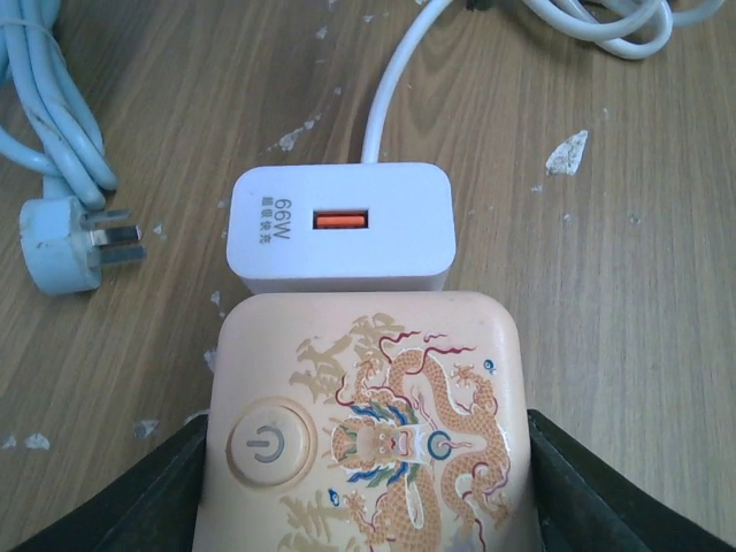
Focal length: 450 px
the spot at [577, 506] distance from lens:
6.4 cm.
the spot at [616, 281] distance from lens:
18.0 cm.
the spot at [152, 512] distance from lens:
6.1 cm.
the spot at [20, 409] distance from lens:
16.7 cm.
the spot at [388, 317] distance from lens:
8.2 cm.
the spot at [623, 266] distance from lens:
18.2 cm.
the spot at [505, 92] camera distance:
21.3 cm.
